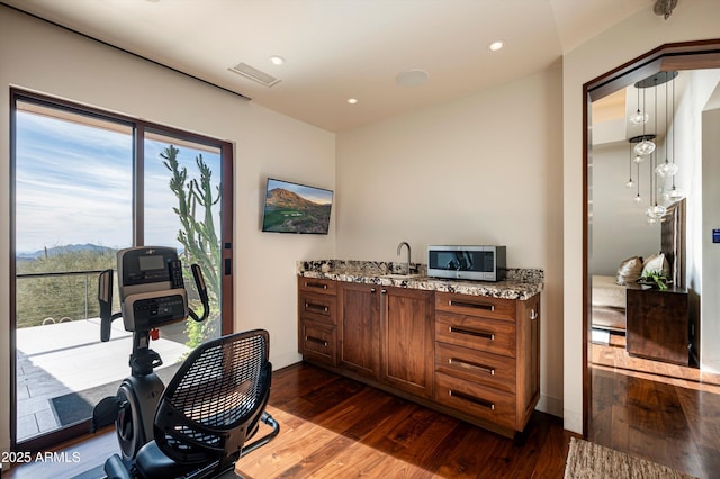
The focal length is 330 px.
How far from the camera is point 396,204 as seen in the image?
347 cm

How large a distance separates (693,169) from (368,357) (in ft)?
13.3

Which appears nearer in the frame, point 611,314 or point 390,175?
point 390,175

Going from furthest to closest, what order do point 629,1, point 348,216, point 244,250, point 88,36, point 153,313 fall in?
point 348,216 → point 244,250 → point 88,36 → point 629,1 → point 153,313

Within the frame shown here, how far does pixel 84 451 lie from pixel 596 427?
11.1 ft

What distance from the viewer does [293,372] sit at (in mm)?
3275

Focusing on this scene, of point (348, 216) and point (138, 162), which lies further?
point (348, 216)

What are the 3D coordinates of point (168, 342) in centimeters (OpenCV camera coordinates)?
(-158, 85, 270)

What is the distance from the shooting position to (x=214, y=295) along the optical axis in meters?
2.92

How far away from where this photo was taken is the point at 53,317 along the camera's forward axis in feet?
7.04

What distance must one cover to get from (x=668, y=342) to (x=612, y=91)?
293 cm

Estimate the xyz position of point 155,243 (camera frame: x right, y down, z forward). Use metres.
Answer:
(-1.57, 0.03, 2.52)

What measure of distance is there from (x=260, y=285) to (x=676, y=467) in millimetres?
3199

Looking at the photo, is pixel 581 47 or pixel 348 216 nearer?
pixel 581 47

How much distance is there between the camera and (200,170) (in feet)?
9.40

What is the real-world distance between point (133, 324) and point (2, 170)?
1.35m

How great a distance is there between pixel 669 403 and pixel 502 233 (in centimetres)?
188

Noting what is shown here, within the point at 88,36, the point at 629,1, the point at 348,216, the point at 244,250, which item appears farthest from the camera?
the point at 348,216

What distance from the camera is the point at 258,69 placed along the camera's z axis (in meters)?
2.54

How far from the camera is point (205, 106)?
2809 mm

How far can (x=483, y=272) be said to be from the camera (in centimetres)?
255

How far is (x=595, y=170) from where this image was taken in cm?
660

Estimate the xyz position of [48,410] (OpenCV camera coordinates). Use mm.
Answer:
(-2052, 1132, 2160)
